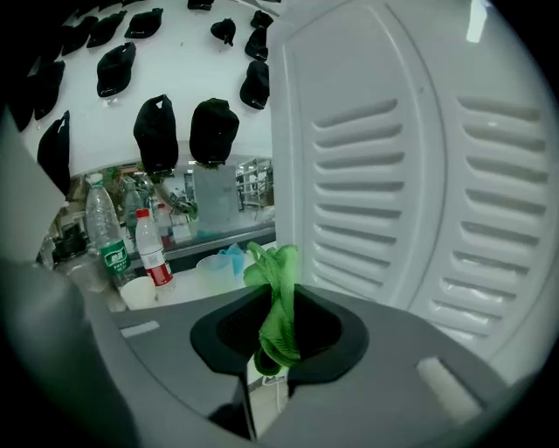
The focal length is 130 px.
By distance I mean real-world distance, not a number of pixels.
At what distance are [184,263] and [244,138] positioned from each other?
0.541 metres

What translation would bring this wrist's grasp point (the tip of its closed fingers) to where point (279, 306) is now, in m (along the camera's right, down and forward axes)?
(0.005, 0.014, -0.014)

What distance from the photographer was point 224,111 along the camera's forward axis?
347 mm

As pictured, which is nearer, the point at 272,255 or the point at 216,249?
the point at 272,255

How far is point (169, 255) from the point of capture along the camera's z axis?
0.383 metres

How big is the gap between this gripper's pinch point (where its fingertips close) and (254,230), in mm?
543

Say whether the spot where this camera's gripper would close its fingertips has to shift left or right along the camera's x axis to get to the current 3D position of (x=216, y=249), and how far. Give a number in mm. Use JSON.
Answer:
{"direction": "left", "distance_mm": 229}

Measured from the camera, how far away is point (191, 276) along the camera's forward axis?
0.347 m

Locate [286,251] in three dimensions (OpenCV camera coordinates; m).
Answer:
(0.004, 0.026, 0.108)

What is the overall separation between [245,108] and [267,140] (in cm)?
17.5

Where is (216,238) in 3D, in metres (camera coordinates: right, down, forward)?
(-0.282, 0.077, 0.534)

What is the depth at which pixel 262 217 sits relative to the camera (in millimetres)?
713

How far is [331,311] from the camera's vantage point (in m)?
0.064

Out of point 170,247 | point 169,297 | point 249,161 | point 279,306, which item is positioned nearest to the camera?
point 279,306

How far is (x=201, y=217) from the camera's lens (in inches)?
20.29

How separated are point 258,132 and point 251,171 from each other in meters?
0.184

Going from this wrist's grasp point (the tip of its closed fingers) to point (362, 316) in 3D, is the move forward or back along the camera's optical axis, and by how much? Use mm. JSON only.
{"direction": "back", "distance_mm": 51}

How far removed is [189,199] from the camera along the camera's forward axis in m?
0.455

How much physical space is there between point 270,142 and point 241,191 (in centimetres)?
27.1

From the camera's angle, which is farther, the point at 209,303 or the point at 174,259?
the point at 174,259

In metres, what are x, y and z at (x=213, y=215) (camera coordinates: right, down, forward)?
(-0.301, -0.022, 0.549)

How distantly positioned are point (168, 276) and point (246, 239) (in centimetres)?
31.8

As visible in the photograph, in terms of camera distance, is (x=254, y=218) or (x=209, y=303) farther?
(x=254, y=218)

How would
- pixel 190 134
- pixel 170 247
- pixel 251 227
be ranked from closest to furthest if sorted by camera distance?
1. pixel 190 134
2. pixel 170 247
3. pixel 251 227

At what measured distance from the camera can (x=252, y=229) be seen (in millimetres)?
640

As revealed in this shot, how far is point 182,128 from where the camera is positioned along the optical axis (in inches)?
13.20
